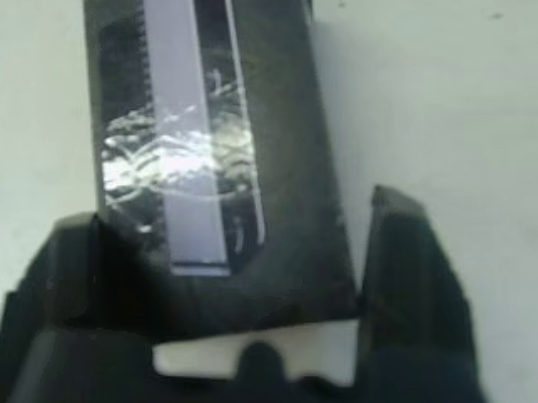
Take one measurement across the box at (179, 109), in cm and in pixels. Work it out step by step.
Actual size ~ 5.2 cm
Endpoints: (93, 123), (317, 87)
Size in pixels = sqrt((317 - 93)**2 + (123 - 87)**2) = 227 px
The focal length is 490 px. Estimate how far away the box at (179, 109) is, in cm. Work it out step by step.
Depth = focal length * actual size / size in pixels = 490 * 5.2 / 227 = 11.2 cm
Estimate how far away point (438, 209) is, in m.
0.138
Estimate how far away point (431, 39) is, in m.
0.158
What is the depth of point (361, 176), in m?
0.145
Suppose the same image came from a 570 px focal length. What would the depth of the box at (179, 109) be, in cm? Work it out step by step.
Depth = focal length * actual size / size in pixels = 570 * 5.2 / 227 = 13.1 cm
